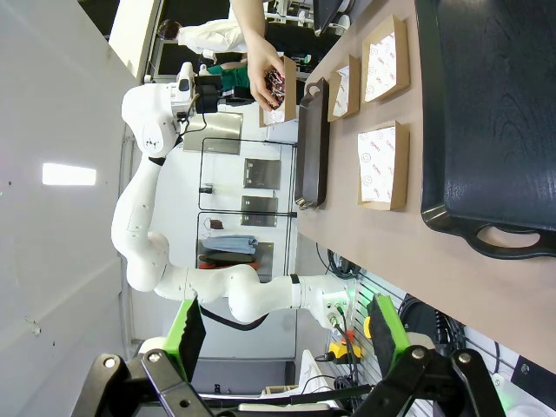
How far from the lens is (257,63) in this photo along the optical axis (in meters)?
0.60

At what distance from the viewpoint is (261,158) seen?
4447 mm

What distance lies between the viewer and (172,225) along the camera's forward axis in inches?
169.66

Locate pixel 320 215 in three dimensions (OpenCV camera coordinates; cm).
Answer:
(11.0, 0.0, 91.0)

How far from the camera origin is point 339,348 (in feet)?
2.92

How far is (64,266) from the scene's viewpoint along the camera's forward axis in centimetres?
237.3

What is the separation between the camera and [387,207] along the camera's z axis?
0.49 meters

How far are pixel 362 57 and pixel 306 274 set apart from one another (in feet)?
11.67

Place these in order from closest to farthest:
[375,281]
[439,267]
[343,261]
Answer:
[439,267] < [375,281] < [343,261]

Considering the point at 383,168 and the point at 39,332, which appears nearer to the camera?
the point at 383,168

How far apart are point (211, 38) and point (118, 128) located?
216.8cm

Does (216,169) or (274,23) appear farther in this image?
(216,169)

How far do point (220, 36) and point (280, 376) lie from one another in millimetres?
4930

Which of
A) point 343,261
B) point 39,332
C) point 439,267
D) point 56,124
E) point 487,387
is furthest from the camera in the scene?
point 56,124

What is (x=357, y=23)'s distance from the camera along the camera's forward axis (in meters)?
0.65

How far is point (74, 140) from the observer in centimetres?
244.9

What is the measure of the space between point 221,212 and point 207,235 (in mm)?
389

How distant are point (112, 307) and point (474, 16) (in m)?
4.33

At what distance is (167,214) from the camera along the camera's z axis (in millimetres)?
4292

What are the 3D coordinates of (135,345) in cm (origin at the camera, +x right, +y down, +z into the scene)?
(-228.8, 201.4, 425.7)

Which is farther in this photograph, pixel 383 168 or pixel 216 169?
pixel 216 169

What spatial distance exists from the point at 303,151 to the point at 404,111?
2.090ft

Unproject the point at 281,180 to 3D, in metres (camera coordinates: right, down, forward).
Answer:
(-0.005, -0.510, 4.510)
